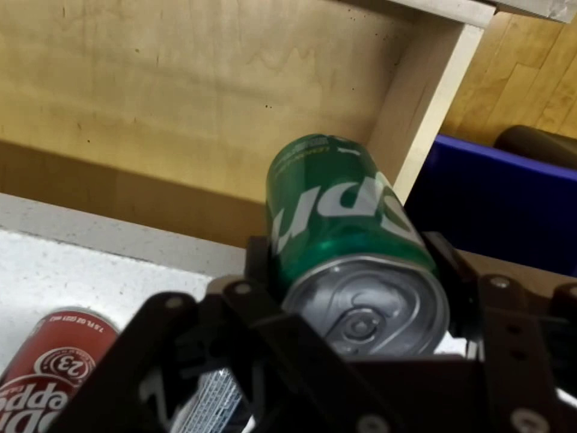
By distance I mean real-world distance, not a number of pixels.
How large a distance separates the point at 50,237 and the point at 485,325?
0.726 ft

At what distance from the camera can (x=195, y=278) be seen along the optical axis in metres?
0.25

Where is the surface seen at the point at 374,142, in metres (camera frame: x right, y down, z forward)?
(0.067, -0.058, 0.350)

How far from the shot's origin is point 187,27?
0.32 m

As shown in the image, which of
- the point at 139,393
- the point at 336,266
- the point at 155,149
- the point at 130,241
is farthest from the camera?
the point at 155,149

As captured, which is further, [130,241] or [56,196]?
[56,196]

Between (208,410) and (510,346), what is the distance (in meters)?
0.22

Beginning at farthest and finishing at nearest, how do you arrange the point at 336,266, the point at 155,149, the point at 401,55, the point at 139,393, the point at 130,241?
the point at 155,149, the point at 401,55, the point at 130,241, the point at 336,266, the point at 139,393

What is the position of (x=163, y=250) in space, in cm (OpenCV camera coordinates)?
(-7.2, 2.0, 25.0)

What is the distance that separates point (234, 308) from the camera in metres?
0.12

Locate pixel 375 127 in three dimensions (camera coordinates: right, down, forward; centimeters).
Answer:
(6.8, -7.0, 35.2)

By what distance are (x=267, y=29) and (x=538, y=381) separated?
30.0 cm

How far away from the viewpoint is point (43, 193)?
387 millimetres

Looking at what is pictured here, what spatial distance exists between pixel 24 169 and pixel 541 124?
1.10 m

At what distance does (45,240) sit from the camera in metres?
0.23

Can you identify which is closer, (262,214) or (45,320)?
(45,320)

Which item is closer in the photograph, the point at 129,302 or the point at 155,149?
the point at 129,302

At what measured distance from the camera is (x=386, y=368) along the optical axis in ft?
0.32

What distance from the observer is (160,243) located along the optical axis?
252mm

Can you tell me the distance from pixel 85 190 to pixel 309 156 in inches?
11.06

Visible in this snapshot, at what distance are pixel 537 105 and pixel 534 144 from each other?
0.430 ft

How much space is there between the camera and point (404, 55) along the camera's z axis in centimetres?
32.8

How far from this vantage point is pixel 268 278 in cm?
14.1
